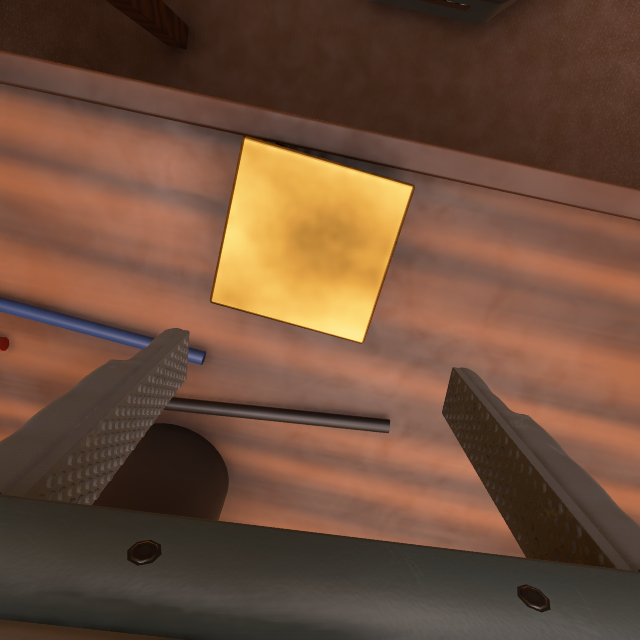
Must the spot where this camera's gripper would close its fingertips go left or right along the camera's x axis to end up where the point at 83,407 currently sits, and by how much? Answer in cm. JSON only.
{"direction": "left", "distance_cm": 6.4}

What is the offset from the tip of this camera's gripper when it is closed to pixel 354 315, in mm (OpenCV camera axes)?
(20, -27, 39)

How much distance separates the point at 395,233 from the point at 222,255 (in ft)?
0.303

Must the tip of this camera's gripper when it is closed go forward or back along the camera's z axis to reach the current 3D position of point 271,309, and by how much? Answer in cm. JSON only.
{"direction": "forward", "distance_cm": 4.0}

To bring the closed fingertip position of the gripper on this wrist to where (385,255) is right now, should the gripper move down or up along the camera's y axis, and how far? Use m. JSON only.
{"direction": "up", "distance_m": 0.058}

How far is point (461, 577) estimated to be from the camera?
0.069 meters

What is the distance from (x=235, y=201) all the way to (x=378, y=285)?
3.42 inches

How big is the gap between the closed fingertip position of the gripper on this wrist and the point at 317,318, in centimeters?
4.8

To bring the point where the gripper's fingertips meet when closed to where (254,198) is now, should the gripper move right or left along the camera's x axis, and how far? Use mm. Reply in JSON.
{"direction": "left", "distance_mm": 33}

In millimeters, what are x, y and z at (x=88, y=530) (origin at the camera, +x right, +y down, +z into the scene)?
(-35, 32, 67)

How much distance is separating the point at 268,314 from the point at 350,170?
0.288 ft

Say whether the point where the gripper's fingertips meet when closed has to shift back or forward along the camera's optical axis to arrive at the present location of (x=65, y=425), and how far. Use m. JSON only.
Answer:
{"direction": "back", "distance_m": 0.095}

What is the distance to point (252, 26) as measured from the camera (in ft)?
3.025

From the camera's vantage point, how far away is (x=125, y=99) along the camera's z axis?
25.5 centimetres

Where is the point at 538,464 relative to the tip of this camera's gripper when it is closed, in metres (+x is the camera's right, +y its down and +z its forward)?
(0.064, 0.018, -0.077)

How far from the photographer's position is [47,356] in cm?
32.2

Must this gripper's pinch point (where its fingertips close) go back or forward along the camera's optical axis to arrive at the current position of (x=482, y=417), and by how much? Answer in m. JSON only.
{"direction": "back", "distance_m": 0.041}

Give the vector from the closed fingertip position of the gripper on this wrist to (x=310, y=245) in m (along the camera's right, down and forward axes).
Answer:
(-0.005, -0.064, 0.028)

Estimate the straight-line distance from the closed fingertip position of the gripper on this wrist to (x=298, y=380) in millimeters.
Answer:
117

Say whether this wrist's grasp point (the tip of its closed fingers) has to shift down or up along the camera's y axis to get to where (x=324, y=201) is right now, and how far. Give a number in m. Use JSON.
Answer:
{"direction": "up", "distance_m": 0.085}
